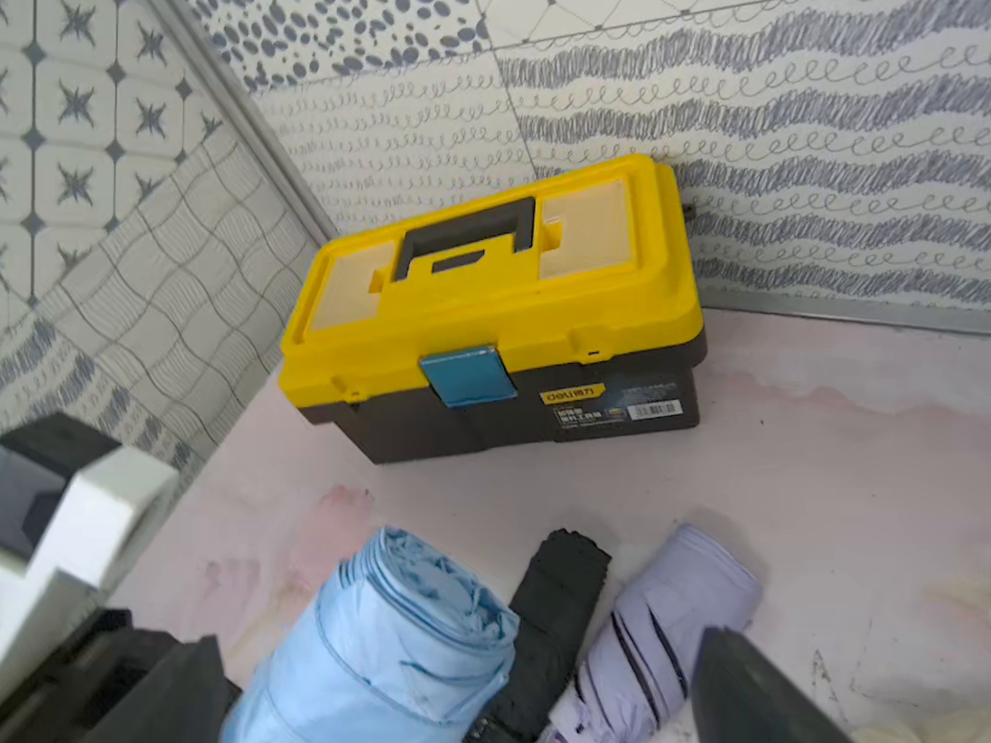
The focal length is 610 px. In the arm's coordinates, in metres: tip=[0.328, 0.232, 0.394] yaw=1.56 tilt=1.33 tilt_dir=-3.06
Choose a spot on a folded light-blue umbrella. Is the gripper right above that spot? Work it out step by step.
Folded light-blue umbrella: at (372, 683)
Where the gripper would land: below the picture
Error right in the picture ≈ -0.052 m
Error up in the picture ≈ 0.029 m
Picture right, in the arm's axes = (cos(yaw), sin(yaw)) = (cos(1.56), sin(1.56)) = (0.011, 1.000)
Picture up, in the arm's axes = (-sin(yaw), cos(yaw)) = (-1.000, 0.011)
Move = error right × picture right + error up × picture up = -0.052 × (0.011, 1.000) + 0.029 × (-1.000, 0.011) = (-0.030, -0.052) m
New position = tip + move = (0.328, 0.232) + (-0.030, -0.052) = (0.298, 0.180) m
Length of the move = √((-0.030)² + (-0.052)²) = 0.060 m
Lined up (within 0.02 m)? 0.060 ≥ 0.02, so no
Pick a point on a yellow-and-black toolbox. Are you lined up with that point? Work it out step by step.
Yellow-and-black toolbox: at (494, 298)
Where the gripper would land: below the picture
Error right in the picture ≈ -0.039 m
Error up in the picture ≈ 0.323 m
Picture right, in the arm's axes = (cos(yaw), sin(yaw)) = (cos(1.56), sin(1.56)) = (0.011, 1.000)
Picture up, in the arm's axes = (-sin(yaw), cos(yaw)) = (-1.000, 0.011)
Move = error right × picture right + error up × picture up = -0.039 × (0.011, 1.000) + 0.323 × (-1.000, 0.011) = (-0.323, -0.035) m
New position = tip + move = (0.328, 0.232) + (-0.323, -0.035) = (0.005, 0.197) m
Length of the move = √((-0.323)² + (-0.035)²) = 0.325 m
Lined up (within 0.02 m)? 0.325 ≥ 0.02, so no
